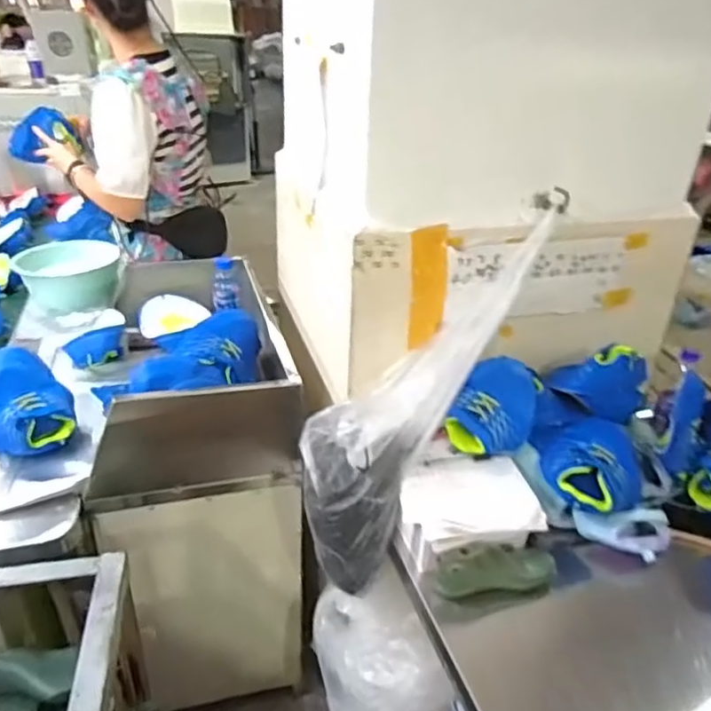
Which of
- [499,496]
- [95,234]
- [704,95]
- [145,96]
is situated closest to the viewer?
[499,496]

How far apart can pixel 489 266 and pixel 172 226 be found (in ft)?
3.493

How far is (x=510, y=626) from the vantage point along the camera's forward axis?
2.905 feet

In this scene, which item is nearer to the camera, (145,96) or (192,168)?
(145,96)

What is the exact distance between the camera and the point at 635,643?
82.2 cm

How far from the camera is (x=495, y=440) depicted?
1028 mm

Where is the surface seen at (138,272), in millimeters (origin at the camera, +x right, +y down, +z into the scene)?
(-591, -227, 1666)

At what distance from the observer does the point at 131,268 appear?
5.443 feet

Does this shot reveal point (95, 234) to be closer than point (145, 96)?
No

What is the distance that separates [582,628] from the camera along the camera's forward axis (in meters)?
0.846

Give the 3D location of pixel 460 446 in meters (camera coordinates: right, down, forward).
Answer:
(0.177, 0.153, 1.041)

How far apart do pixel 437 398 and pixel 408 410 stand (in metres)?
0.049

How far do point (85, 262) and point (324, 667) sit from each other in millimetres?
1482

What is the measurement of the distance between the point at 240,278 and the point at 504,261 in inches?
33.67

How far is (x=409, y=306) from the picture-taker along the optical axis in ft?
3.377

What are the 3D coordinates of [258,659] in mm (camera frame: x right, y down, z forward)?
(-234, 734, 1467)

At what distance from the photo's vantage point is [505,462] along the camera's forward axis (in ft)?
3.333

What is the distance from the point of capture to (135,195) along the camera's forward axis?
1.532 meters

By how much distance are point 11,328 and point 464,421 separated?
4.629ft

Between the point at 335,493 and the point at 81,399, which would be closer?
the point at 335,493

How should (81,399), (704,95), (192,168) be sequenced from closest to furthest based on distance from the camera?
(704,95), (81,399), (192,168)

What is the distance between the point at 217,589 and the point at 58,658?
1.364 ft

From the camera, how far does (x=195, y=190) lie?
1.791 meters
